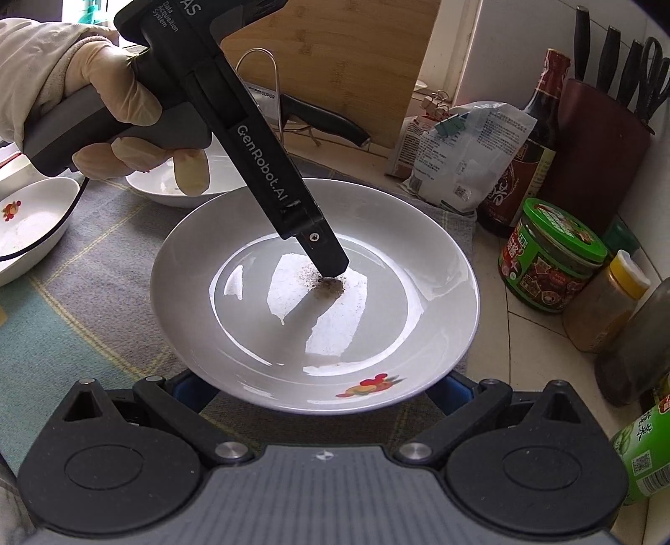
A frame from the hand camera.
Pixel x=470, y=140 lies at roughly 29.4 centimetres from the camera.
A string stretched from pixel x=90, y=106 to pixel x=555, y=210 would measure 40.0 centimetres.
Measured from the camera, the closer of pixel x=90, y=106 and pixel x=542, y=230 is pixel x=90, y=106.
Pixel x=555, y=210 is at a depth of 25.9 centimetres.
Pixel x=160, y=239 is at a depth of 25.1 centimetres.
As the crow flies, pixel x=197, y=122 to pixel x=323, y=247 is 9.6 centimetres.
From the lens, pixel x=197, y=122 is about 13.8 centimetres away.
